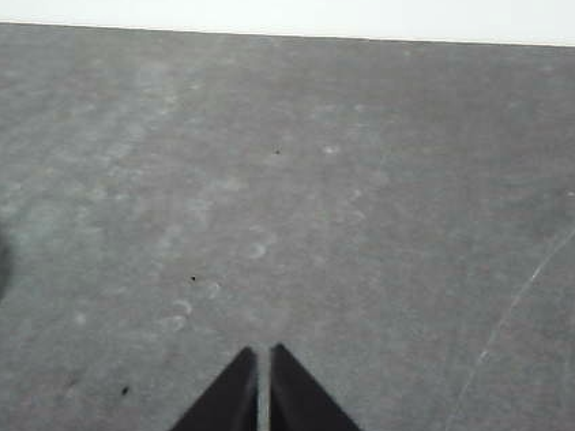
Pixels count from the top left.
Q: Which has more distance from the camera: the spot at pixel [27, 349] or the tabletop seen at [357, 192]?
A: tabletop seen at [357, 192]
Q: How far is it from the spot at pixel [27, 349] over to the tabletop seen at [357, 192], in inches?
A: 8.9
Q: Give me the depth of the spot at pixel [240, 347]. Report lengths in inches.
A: 11.3
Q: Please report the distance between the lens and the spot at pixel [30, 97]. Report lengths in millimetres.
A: 541
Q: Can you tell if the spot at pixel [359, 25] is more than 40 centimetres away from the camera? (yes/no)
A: Yes
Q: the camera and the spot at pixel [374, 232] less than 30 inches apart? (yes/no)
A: Yes
